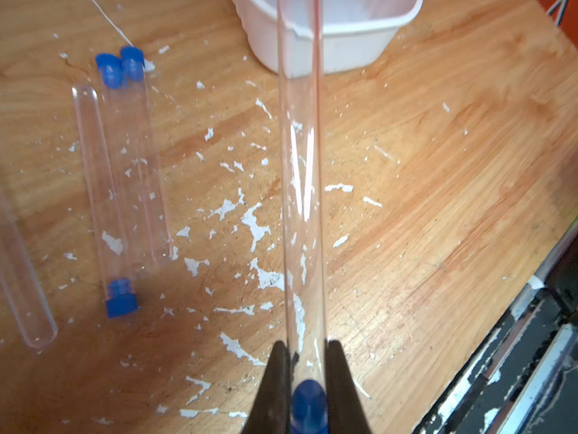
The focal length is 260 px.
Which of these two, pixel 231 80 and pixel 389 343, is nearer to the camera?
pixel 389 343

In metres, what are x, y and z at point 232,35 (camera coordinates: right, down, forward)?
(-0.052, -0.162, 0.246)

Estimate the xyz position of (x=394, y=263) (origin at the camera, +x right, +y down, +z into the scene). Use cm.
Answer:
(9.3, 3.8, 21.8)

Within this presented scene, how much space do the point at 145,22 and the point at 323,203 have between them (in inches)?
8.52

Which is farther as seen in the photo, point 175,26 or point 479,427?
point 175,26

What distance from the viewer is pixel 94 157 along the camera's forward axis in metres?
0.201

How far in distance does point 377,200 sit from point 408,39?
199 millimetres

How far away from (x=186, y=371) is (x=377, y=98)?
10.84 inches

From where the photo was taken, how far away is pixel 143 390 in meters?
0.173

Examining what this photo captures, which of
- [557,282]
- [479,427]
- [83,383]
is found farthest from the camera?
[557,282]

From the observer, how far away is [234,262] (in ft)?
0.651

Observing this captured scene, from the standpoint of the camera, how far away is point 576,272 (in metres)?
0.239

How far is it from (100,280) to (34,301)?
3.4 cm

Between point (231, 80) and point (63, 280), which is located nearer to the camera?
point (63, 280)

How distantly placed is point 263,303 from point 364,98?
207 millimetres

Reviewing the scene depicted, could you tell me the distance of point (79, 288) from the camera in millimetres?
181

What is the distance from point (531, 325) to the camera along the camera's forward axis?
22.6 cm

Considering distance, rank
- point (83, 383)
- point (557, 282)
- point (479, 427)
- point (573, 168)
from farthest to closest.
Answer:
point (573, 168) > point (557, 282) > point (479, 427) > point (83, 383)

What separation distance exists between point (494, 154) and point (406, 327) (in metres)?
0.211

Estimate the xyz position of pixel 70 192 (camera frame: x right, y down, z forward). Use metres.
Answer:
(-0.150, -0.016, 0.193)

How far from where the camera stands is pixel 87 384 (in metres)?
0.170

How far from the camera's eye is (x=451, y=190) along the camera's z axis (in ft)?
0.805

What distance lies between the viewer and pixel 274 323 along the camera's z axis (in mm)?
193
